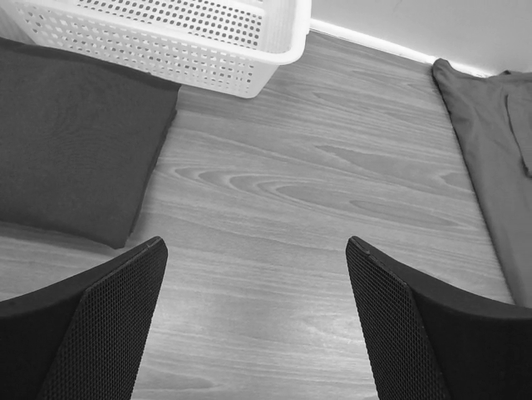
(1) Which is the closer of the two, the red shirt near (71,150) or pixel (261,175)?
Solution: the red shirt near (71,150)
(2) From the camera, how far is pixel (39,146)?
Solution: 30.0 cm
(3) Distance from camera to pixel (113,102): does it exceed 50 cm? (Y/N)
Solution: N
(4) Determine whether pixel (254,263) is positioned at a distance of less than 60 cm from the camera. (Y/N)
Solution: Y
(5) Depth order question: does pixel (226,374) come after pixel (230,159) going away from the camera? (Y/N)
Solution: N
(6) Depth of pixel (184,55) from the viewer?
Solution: 35.5 cm
